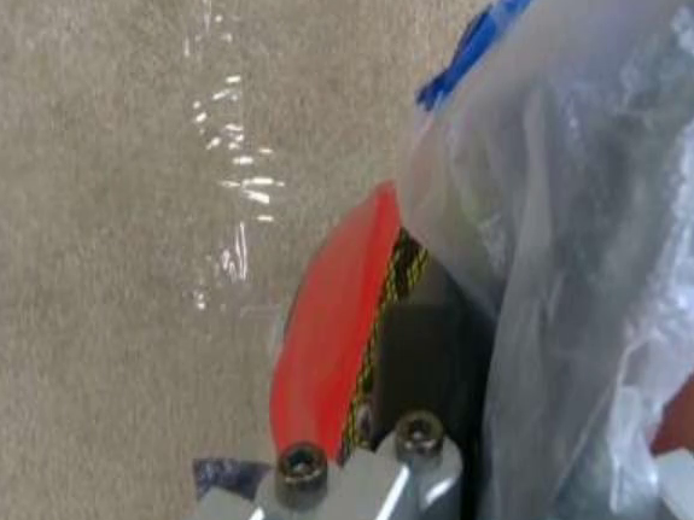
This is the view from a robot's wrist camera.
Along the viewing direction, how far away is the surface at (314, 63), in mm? Depth: 467 mm.
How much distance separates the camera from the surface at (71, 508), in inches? About 15.3 in from the camera.
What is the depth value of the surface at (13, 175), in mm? It's about 399 mm away.
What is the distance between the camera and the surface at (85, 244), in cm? Its depth is about 40.7 cm.
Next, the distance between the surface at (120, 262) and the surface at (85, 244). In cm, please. 2.3 cm or so.
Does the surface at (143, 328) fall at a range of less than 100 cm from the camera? Yes.
